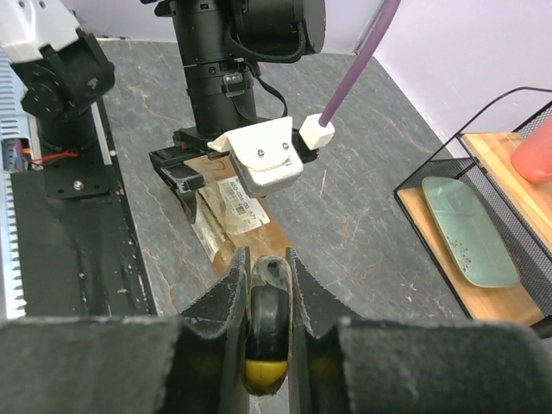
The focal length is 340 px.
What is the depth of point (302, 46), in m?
0.236
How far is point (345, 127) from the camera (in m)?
0.697
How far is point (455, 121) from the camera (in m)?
0.787
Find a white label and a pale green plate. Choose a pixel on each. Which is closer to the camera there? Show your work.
White label: pixel (246, 211), depth: about 41.0 cm
Pale green plate: pixel (470, 235), depth: about 60.1 cm
Depths: 41.0 < 60.1
Closer to the camera: white label
